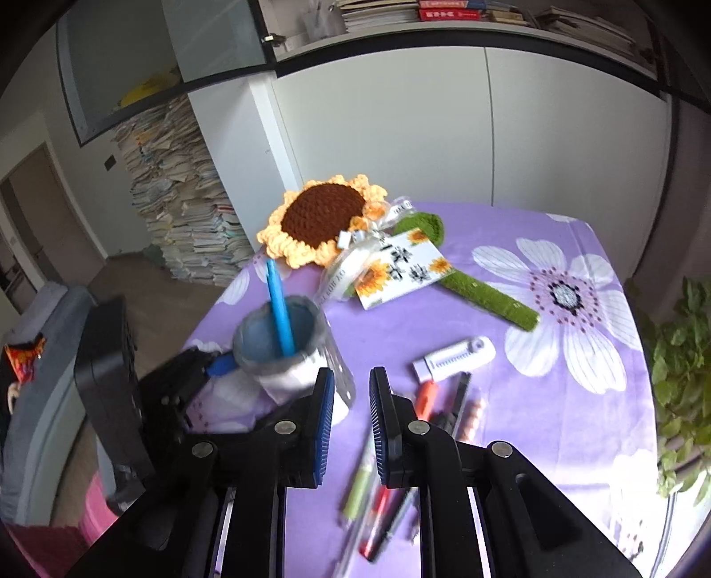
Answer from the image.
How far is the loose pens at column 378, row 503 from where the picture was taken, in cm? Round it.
That's 17 centimetres.
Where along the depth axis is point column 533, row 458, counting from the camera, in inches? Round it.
Close to 6 inches.
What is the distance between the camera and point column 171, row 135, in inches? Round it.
Looks like 29 inches.
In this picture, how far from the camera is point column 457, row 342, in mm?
It's about 256 millimetres away.
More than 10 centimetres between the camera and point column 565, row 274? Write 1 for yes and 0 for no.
1
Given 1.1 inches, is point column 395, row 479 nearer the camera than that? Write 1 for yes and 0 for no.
0
